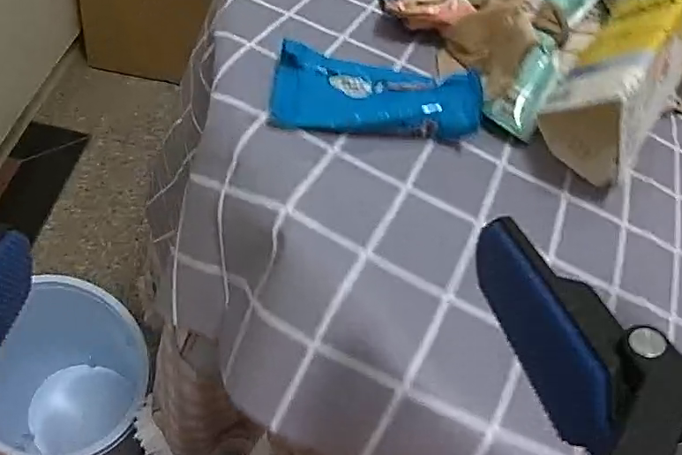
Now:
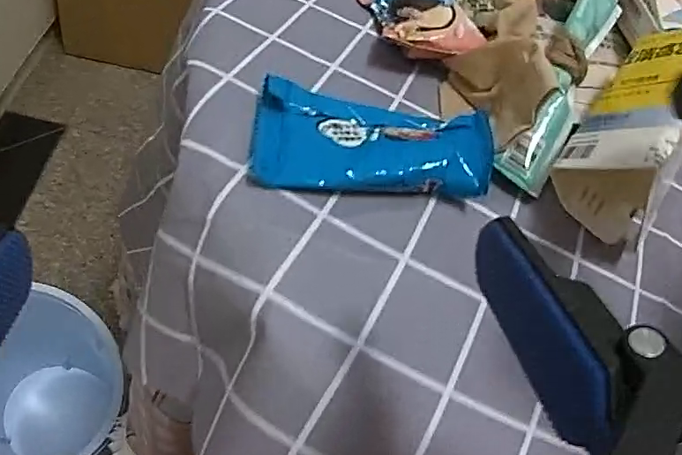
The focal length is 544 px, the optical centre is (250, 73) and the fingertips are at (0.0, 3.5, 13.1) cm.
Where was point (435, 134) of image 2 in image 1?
[432, 88]
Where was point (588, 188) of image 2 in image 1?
[575, 137]
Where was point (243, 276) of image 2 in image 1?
[265, 198]
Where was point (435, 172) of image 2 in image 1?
[432, 116]
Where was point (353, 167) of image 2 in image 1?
[360, 112]
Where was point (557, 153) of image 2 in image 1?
[543, 104]
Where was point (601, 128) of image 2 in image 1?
[579, 78]
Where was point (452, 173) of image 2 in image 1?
[447, 117]
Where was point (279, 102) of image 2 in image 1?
[295, 60]
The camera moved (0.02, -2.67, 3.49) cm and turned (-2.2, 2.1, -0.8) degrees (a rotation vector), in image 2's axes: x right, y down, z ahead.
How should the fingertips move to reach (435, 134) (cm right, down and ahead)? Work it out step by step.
Same point in image 1: (432, 88)
Lens distortion: small
Corrected for the turn = (432, 88) rotated by (2.2, -2.1, 0.8) degrees = (410, 69)
Parallax in y = 69 - 134 = -65 px
Pixels from centre = 69 - 73 = -4 px
Depth = (focal length * move down - pixels from centre * move ahead) / parallax = (544 * (-2.67) - (-4) * 3.49) / (-65) = (-1452.48 - (-13.96)) / (-65) = -1438.52 / (-65) = 22.1 cm
Right of the camera ≈ 7.9 cm
Down from the camera ≈ 2.6 cm
Offset = (right, down, depth) - fingertips = (7.9, 2.6, 22.1) - (0.0, 3.5, 13.1) = (7.9, -0.9, 9.0) cm
Between the fingers? no
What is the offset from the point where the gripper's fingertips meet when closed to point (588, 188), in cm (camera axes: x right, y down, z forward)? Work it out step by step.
Same point in image 1: (575, 137)
Lens distortion: too large to triangulate
Estimated depth ≈ 17.6 cm
Right of the camera ≈ 13.0 cm
Down from the camera ≈ 4.4 cm
Offset = (right, down, depth) - fingertips = (13.0, 4.4, 17.6) - (0.0, 3.5, 13.1) = (13.0, 0.9, 4.5) cm
Between the fingers? no
